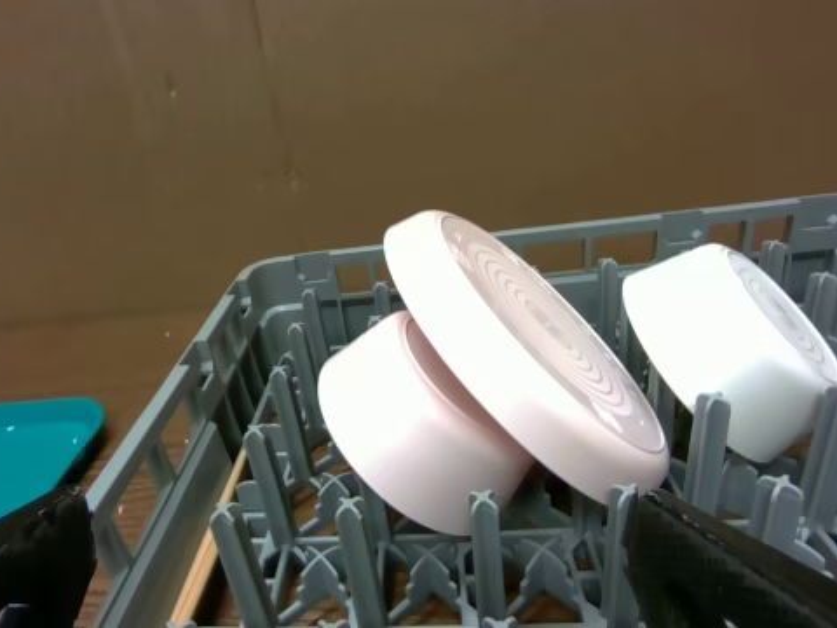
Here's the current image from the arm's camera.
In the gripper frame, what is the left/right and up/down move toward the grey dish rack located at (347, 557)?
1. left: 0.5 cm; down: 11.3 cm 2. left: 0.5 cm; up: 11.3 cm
1. left: 0.5 cm; down: 11.3 cm

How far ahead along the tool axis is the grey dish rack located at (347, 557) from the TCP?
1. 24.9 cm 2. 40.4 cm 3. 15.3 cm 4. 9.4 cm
4. 9.4 cm

